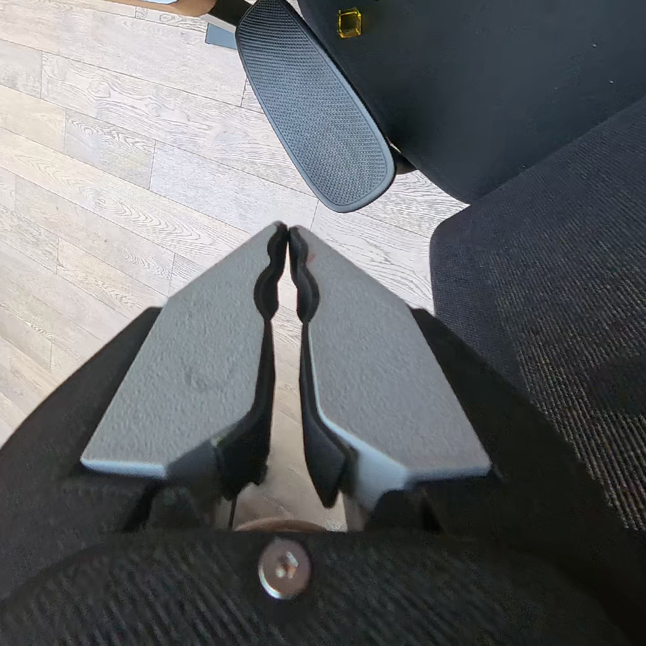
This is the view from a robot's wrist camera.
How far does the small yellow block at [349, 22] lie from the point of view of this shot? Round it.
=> 50 centimeters
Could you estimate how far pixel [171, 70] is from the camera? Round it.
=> 116 centimeters
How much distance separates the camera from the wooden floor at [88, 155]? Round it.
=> 141 centimeters
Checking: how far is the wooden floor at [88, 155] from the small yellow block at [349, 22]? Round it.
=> 129 centimeters
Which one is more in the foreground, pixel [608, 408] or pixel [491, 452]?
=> pixel [491, 452]
